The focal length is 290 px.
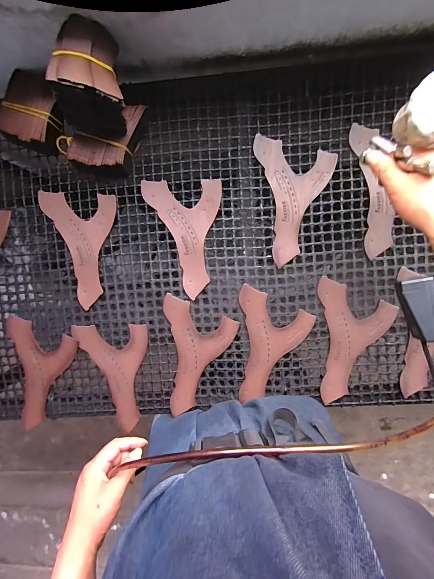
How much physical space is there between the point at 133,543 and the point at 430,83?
1.680 ft

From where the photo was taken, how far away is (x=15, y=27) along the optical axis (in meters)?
0.397

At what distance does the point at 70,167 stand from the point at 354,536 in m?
0.619

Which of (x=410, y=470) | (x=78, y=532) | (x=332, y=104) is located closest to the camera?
(x=78, y=532)

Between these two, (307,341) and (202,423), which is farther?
(307,341)

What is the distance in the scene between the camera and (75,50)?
0.378m

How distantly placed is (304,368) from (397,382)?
0.164 meters

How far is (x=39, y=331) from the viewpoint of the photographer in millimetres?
548

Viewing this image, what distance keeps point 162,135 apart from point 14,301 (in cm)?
41.5

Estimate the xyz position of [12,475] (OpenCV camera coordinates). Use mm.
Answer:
(-975, 890, 1377)

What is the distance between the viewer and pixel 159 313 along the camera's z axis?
1.758ft

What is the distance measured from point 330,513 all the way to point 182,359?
1.215 feet

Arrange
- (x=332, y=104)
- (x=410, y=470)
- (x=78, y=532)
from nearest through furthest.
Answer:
(x=78, y=532)
(x=332, y=104)
(x=410, y=470)

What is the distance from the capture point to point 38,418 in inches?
22.17

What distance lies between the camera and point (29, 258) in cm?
53.9

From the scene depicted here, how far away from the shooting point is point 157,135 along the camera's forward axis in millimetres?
511

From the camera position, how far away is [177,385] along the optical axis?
1.774 feet

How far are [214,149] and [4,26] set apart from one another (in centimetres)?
32.9

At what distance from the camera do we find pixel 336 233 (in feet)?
1.659

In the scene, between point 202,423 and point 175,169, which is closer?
point 202,423

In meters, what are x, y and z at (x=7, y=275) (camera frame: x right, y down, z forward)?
(-0.396, -0.026, 0.544)

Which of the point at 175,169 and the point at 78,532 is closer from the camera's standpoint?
the point at 78,532

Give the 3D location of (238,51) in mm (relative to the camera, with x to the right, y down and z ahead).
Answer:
(34, -380, 461)
